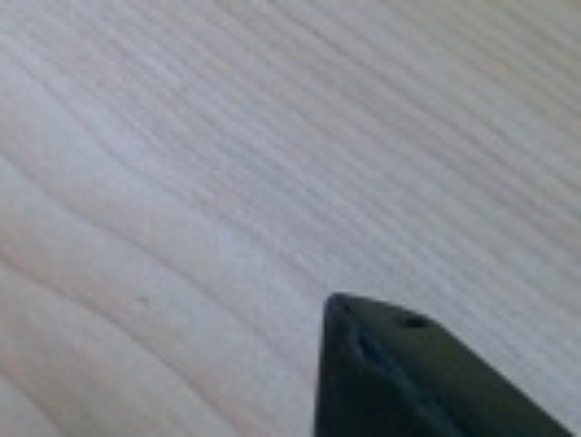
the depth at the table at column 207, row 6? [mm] 185
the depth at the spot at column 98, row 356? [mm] 152
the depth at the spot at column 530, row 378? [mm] 161
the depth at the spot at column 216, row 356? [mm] 155
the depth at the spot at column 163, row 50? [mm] 179
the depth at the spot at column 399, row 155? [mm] 176
